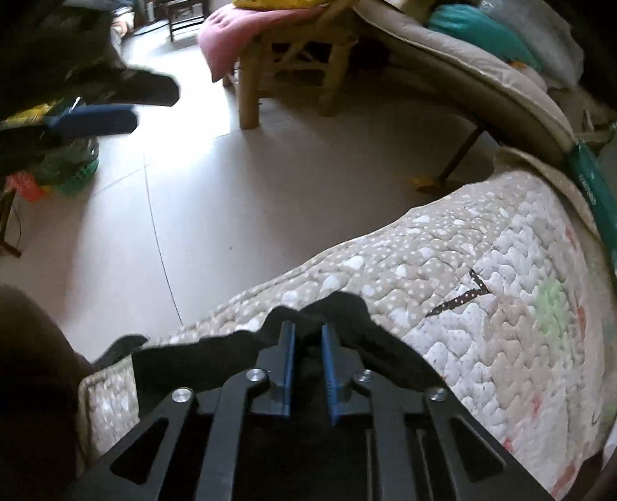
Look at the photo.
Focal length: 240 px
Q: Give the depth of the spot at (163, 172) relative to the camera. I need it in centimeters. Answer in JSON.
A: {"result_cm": 53.0}
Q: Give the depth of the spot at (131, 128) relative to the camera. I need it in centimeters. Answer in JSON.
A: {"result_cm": 10.1}
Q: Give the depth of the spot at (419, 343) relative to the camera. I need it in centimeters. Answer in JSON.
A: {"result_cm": 12.8}
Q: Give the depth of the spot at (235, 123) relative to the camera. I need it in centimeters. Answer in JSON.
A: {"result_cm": 62.2}
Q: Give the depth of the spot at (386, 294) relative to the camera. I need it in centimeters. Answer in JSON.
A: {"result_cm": 15.3}
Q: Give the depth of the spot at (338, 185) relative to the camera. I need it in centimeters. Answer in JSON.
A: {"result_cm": 57.9}
